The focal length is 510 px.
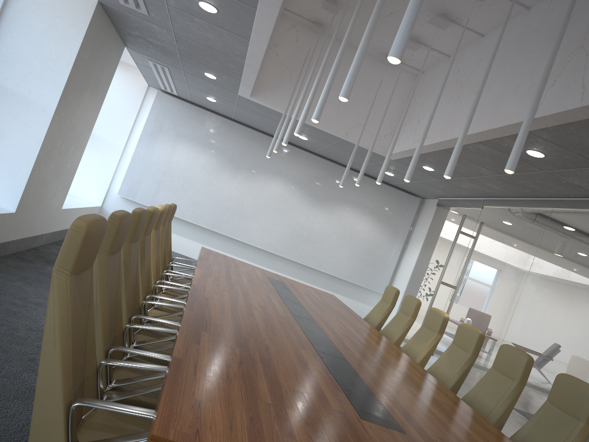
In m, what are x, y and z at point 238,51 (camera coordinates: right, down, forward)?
(-0.69, -2.12, 6.38)

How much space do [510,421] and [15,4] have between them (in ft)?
27.4

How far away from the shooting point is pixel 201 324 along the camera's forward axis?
3284mm

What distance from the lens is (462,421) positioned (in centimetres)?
338

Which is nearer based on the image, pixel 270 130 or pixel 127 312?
pixel 127 312

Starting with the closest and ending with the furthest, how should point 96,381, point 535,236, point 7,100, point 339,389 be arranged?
1. point 96,381
2. point 339,389
3. point 7,100
4. point 535,236

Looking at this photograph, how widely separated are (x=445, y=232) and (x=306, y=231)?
3.15m

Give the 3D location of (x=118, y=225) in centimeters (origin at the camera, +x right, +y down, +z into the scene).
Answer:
(-103, 3, 300)

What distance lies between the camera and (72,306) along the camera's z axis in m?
2.25

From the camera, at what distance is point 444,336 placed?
9.18 meters

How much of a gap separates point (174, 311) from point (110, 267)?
2376 mm

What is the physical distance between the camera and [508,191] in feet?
27.3

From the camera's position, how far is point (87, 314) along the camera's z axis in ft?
8.36

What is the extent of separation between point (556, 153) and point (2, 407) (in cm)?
565

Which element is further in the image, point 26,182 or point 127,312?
point 26,182

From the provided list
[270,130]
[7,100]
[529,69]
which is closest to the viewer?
[529,69]

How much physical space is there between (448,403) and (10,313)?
393cm

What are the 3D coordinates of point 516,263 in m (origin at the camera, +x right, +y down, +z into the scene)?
(3.47, 0.67, 7.95)

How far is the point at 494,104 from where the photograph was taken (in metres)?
5.77

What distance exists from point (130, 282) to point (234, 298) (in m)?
1.11

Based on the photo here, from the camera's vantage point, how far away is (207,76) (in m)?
8.26

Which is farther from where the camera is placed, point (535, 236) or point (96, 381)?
point (535, 236)

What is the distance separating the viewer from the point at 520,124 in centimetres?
515
